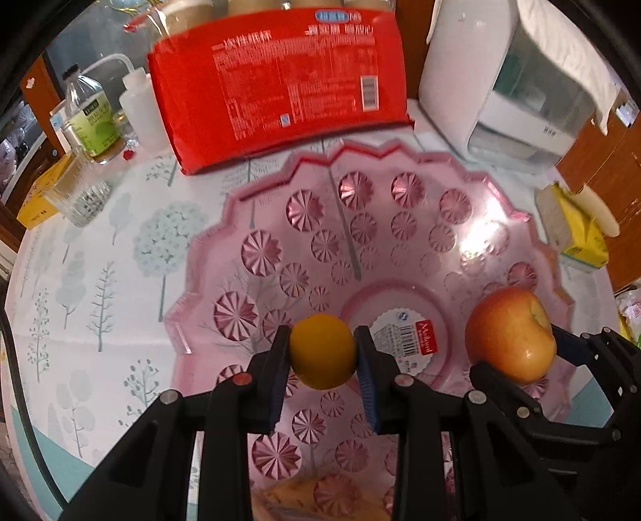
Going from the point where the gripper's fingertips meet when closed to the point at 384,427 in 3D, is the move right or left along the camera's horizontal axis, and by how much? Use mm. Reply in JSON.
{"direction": "right", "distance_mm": 20}

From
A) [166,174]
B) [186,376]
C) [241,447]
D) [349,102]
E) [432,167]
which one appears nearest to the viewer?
[241,447]

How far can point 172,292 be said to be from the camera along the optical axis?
184mm

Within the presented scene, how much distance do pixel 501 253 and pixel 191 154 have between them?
303 mm

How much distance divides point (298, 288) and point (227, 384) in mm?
102

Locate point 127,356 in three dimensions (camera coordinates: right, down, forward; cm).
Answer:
(-16.7, 7.5, 15.8)

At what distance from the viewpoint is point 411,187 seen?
0.179 metres

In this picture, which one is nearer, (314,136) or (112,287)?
(112,287)

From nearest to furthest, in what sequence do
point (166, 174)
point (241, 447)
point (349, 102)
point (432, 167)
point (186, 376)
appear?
point (241, 447)
point (186, 376)
point (432, 167)
point (349, 102)
point (166, 174)

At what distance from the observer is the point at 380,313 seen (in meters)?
0.181

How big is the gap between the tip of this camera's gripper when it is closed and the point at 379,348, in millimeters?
62

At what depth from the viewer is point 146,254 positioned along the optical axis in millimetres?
199

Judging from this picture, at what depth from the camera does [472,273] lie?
177 mm

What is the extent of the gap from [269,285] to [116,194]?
0.905 feet

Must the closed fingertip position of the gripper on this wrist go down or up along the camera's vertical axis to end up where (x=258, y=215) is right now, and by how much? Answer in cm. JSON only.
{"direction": "up", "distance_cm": 7.0}

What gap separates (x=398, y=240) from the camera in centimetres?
19.1

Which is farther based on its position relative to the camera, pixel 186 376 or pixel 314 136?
pixel 314 136

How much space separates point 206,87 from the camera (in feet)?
0.521

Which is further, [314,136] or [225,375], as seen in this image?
[314,136]

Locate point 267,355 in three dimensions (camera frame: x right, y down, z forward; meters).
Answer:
(-0.020, 0.033, 0.091)

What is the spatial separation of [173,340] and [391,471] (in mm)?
147

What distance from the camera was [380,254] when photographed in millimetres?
192

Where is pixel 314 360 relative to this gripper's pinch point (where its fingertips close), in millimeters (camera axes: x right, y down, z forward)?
(-2, 2, -33)

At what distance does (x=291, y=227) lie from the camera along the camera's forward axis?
16.4 centimetres

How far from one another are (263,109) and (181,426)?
0.805 ft

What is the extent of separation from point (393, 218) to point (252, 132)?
0.515 ft

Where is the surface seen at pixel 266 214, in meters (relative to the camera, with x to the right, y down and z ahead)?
(-0.033, -0.036, 0.152)
